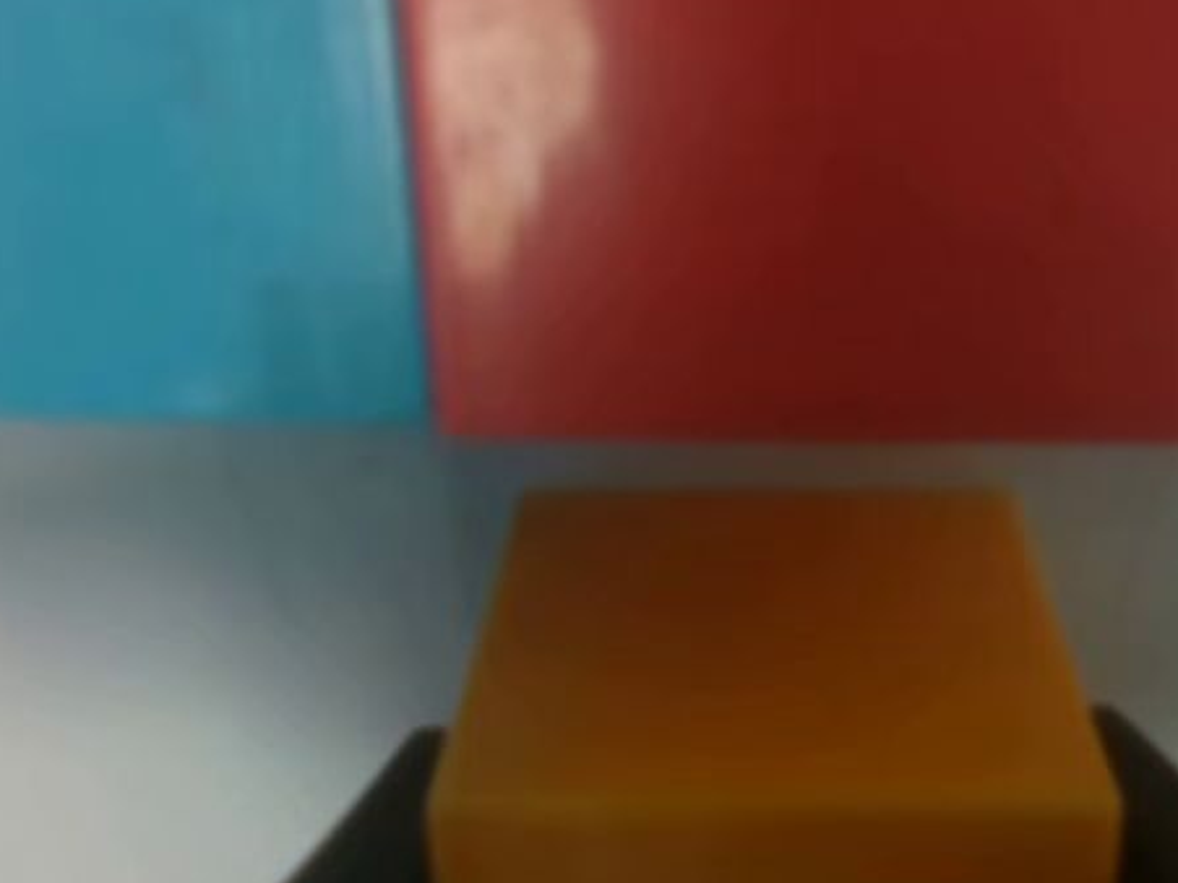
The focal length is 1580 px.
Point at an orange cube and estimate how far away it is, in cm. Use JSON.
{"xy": [772, 769], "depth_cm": 9.4}
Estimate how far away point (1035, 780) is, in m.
0.093
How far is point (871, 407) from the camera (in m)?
0.079
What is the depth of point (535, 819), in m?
0.092
